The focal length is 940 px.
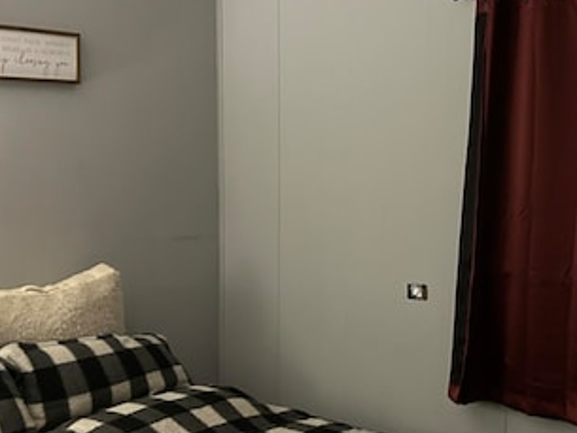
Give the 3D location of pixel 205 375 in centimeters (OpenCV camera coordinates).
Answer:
(-38, 72, 428)

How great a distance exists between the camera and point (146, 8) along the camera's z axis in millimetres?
3971

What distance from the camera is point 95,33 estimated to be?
12.5 feet

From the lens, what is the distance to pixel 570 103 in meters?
3.14

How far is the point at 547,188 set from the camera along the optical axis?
10.5 feet

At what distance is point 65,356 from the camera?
3.15 m

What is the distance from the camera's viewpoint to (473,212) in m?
3.35

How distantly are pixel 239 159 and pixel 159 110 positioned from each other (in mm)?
417

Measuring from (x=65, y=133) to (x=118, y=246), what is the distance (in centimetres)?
50

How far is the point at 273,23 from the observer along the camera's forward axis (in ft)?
13.3

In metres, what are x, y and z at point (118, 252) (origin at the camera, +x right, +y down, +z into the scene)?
(-0.69, 0.15, 3.90)

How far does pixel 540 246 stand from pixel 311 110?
121 centimetres

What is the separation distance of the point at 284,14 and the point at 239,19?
0.86 ft

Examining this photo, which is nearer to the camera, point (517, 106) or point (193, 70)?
point (517, 106)

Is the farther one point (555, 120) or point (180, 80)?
point (180, 80)

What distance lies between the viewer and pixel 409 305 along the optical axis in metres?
3.68

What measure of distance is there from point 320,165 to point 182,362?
1.07 metres

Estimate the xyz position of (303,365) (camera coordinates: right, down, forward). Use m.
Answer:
(0.07, 0.65, 4.05)

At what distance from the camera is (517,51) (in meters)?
3.26

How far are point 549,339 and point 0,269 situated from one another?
1992mm

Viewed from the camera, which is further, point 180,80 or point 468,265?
point 180,80
